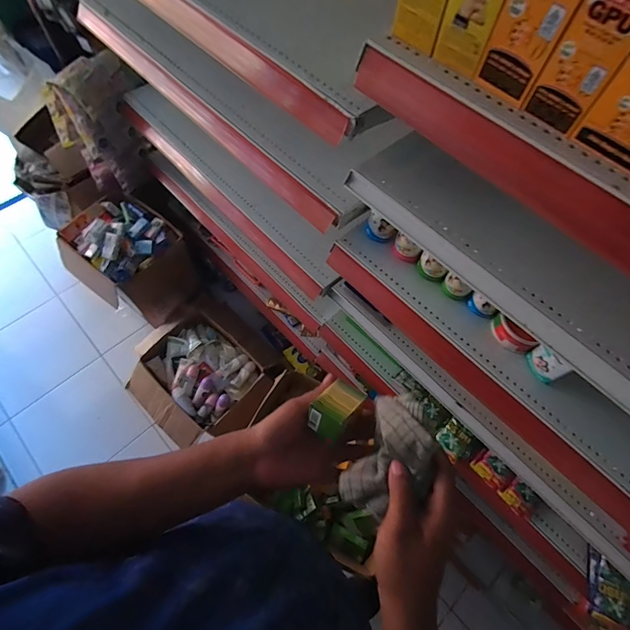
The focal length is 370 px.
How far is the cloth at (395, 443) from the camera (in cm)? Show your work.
Endpoints: (410, 396), (358, 509)
Physical size ≈ 12.6 cm
Size in pixels = √((410 − 358)² + (509 − 396)²) = 124 px
Distance = focal length × physical size ÷ size in pixels = 370 × 12.6 ÷ 124 = 37.6 cm
